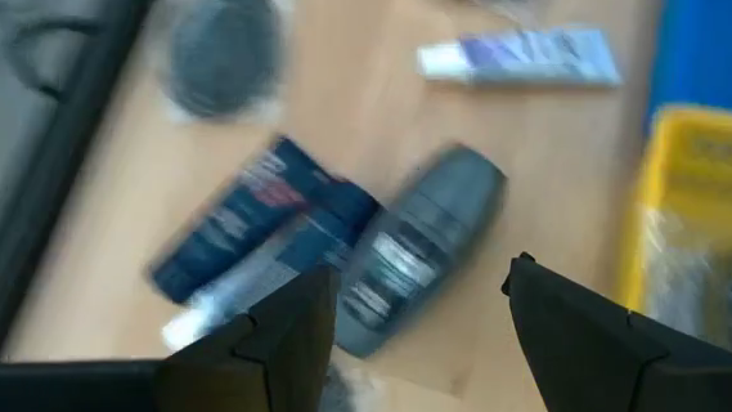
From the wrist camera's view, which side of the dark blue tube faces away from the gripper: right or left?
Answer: Left
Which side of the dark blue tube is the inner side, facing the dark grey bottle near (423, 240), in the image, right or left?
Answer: Right
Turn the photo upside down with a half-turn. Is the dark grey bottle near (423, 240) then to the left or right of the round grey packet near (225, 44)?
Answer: Left
